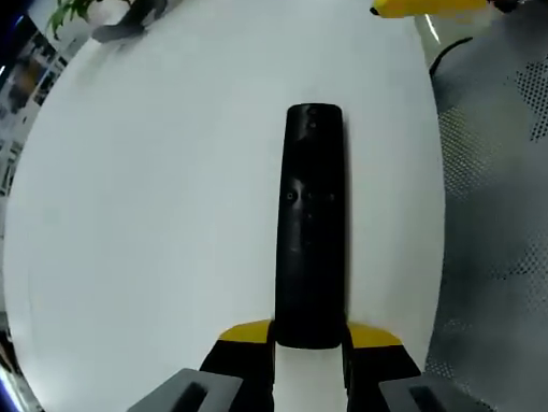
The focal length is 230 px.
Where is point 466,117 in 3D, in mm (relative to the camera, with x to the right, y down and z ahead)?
(145, -70, 118)

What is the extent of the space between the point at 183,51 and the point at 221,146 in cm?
18.1

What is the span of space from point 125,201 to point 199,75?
0.480ft

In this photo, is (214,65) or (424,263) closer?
(424,263)

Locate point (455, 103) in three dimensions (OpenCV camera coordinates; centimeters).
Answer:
(14.3, -8.6, 12.7)

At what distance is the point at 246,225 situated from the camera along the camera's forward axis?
0.15 m

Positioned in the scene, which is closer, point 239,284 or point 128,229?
point 239,284

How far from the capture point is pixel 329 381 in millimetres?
117

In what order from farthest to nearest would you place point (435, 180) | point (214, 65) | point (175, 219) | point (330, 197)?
point (214, 65) → point (175, 219) → point (435, 180) → point (330, 197)

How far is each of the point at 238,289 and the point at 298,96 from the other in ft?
0.51

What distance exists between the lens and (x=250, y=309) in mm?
141

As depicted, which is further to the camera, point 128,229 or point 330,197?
point 128,229

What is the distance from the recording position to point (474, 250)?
0.352ft

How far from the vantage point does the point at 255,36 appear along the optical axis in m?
0.21

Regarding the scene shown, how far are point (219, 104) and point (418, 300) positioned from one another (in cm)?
22.2

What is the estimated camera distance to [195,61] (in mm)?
215

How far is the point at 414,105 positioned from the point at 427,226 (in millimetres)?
104

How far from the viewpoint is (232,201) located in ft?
0.53

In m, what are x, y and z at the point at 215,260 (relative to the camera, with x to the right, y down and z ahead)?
(-0.042, 0.038, 0.154)

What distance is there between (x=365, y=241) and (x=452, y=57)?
18.3 cm

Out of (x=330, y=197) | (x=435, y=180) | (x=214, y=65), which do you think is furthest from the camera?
(x=214, y=65)

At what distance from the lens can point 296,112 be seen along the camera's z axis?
12.3cm

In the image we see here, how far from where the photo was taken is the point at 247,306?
0.466ft
